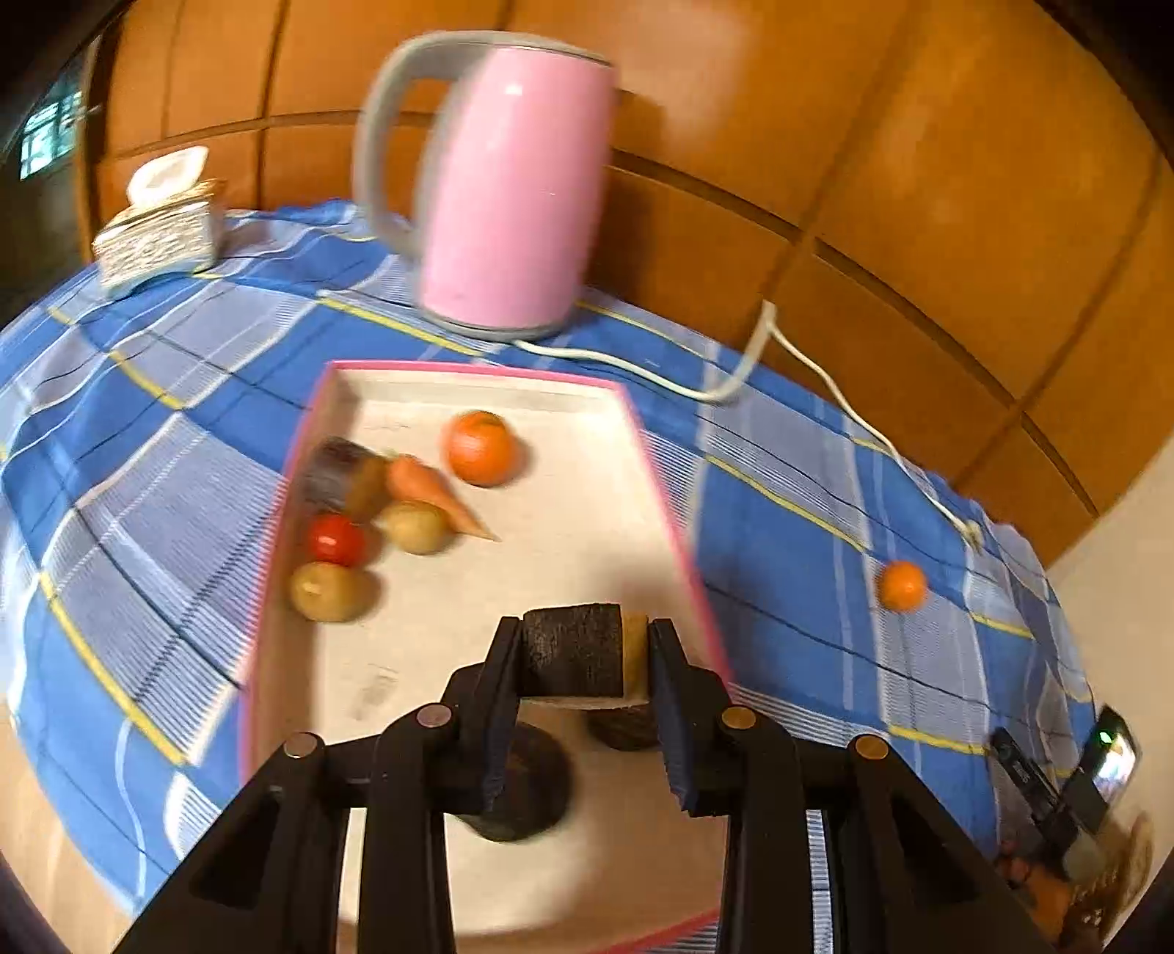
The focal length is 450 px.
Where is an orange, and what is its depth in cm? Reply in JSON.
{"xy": [483, 452], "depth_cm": 22.2}
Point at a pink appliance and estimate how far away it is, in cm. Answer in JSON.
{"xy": [515, 157], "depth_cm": 22.6}
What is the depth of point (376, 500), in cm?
20.4
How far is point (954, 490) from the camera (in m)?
0.494
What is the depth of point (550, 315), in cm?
34.0
